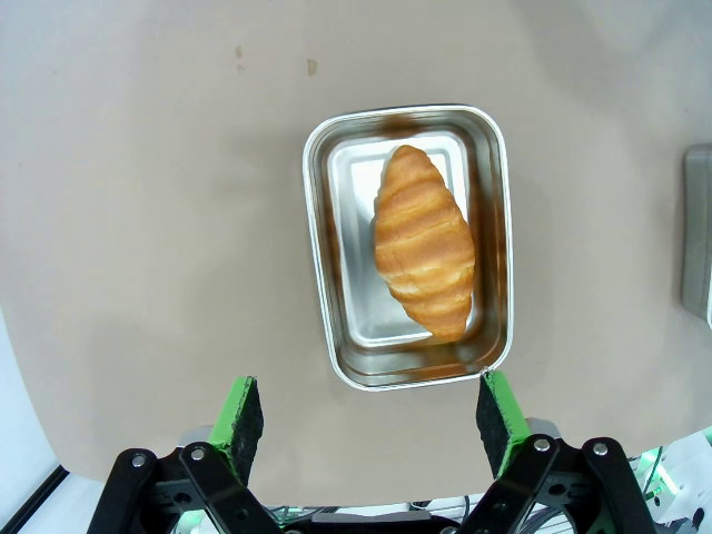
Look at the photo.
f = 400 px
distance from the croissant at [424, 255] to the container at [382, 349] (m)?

0.10

